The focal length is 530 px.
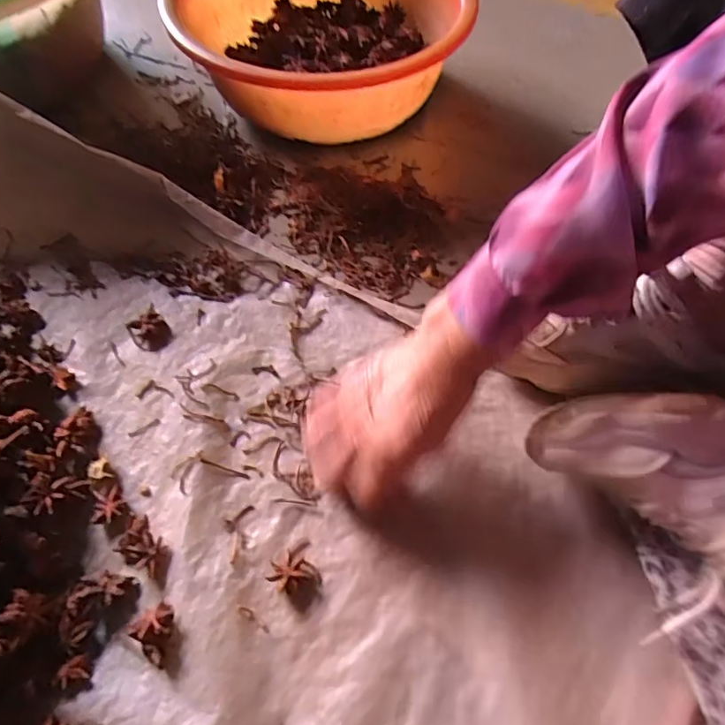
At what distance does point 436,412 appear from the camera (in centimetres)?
35.7

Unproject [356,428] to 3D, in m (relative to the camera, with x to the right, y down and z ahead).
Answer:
(-0.003, 0.043, 0.362)

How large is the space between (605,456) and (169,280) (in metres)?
0.399

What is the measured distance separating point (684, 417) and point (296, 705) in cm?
29.3

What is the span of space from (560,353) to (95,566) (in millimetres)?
363

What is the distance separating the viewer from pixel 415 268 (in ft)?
1.677

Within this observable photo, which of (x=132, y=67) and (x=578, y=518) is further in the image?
(x=132, y=67)

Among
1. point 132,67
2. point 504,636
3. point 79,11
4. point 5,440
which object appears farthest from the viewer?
point 132,67

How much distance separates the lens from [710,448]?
0.324m

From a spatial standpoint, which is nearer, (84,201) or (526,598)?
(526,598)

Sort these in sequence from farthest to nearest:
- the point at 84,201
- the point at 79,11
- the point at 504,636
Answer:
1. the point at 79,11
2. the point at 84,201
3. the point at 504,636

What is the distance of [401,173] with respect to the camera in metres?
0.577

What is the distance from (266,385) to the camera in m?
0.451

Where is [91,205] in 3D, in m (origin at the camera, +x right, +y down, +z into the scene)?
(-0.264, -0.155, 0.519)

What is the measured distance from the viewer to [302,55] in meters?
0.617

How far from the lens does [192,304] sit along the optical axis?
0.494 m

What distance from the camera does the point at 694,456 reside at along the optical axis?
326 mm

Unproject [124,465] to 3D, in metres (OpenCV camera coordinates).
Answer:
(-0.178, 0.076, 0.419)

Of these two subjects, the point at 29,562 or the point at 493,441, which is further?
the point at 493,441

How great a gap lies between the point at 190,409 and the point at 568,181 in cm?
32.2

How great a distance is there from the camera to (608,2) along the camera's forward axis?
817mm

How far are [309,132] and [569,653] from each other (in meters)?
0.527

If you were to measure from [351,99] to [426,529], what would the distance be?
0.399 meters
